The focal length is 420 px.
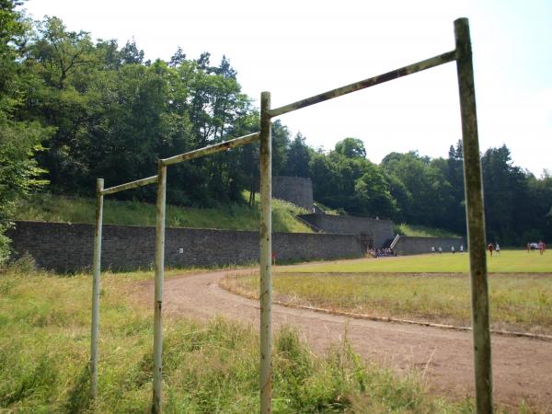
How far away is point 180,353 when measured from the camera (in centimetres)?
531

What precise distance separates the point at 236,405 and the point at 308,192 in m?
54.6

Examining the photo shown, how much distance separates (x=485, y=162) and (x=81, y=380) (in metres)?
80.6

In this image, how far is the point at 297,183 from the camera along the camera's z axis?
186 feet

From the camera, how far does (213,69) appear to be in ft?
177

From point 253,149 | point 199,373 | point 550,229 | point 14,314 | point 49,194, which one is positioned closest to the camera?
point 199,373

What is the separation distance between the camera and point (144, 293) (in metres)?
13.5

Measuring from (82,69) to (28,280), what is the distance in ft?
84.0

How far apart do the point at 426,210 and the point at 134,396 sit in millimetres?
76470

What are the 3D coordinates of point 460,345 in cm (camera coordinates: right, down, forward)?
(313, 235, 711)

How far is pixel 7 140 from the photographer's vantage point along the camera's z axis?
38.0 ft

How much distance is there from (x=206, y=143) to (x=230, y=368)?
37.5 m

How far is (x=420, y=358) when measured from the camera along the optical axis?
6.34 m

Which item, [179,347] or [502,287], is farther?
[502,287]

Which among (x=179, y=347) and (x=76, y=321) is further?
(x=76, y=321)

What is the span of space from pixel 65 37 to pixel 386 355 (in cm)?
3478

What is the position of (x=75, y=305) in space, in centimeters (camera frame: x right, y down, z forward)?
(-403, 199, 846)

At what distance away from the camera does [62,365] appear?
4.76m

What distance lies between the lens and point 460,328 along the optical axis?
830cm

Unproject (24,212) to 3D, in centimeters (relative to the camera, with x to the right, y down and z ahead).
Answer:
(-1310, 26, 2186)

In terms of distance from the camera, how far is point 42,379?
4395 mm

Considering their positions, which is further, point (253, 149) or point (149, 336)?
point (253, 149)

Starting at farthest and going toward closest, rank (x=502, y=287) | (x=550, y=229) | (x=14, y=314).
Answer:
(x=550, y=229) > (x=502, y=287) > (x=14, y=314)
